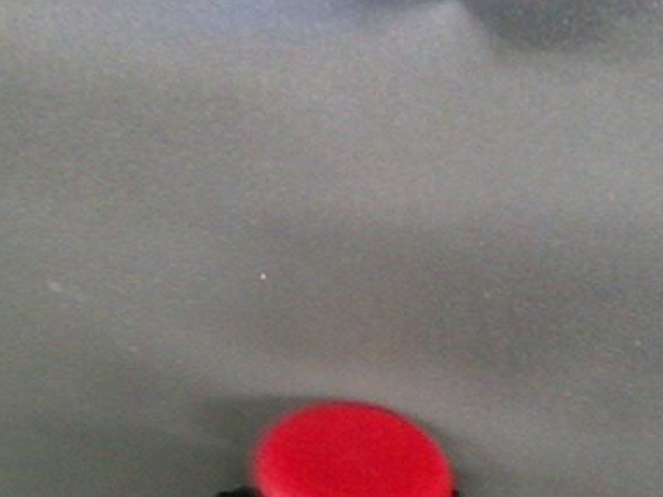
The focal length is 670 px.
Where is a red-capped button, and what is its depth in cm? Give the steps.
Location: (347, 470)
Opposite edges: (252, 469), (450, 479)
Size in pixels = √((450 − 252)² + (479 − 469)²) = 198 px
Physical size ≈ 4.0 cm
Distance = focal length × physical size / size in pixels = 670 × 4.0 / 198 = 13.5 cm
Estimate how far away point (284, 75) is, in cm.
12.5
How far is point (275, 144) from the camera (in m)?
0.13
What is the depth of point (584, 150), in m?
0.13
